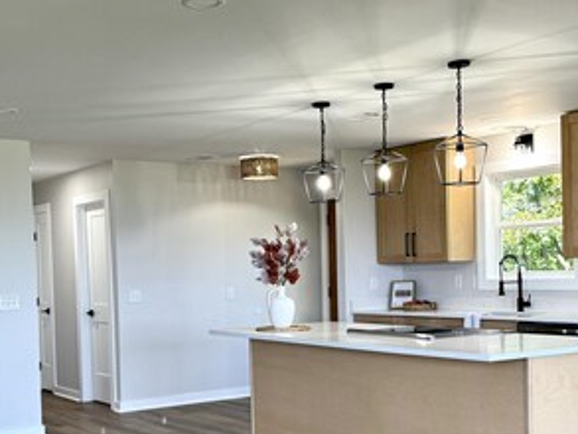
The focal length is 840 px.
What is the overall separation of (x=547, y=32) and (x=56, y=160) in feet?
17.4

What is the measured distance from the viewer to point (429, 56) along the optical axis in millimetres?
4531

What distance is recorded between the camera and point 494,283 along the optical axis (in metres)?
7.45

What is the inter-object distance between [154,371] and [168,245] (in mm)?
1269

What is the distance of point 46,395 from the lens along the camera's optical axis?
9.34 metres

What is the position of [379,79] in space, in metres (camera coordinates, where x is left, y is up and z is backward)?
(-0.53, 0.79, -5.04)

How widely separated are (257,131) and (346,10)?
3.08 meters

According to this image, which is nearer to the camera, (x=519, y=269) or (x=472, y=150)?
(x=472, y=150)

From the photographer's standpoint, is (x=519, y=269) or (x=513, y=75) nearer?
(x=513, y=75)

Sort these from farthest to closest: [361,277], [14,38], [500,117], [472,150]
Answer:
[361,277], [500,117], [472,150], [14,38]

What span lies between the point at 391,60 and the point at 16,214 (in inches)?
144

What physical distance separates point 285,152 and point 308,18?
4.26 m

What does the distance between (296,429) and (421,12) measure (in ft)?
9.66

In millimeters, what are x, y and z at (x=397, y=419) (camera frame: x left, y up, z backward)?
(-613, -1147, -4685)

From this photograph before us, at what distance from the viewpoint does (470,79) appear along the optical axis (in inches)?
202

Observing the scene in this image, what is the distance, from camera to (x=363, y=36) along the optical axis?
4.11 metres

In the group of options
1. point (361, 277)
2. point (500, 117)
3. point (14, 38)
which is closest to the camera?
point (14, 38)

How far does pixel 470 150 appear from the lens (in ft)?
15.8

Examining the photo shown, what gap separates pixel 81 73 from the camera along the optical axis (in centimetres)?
467

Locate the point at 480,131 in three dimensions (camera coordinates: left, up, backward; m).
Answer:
(-1.58, 0.70, -7.15)

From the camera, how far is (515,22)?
397 centimetres

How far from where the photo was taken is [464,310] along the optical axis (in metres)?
7.48

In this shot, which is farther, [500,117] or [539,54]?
[500,117]
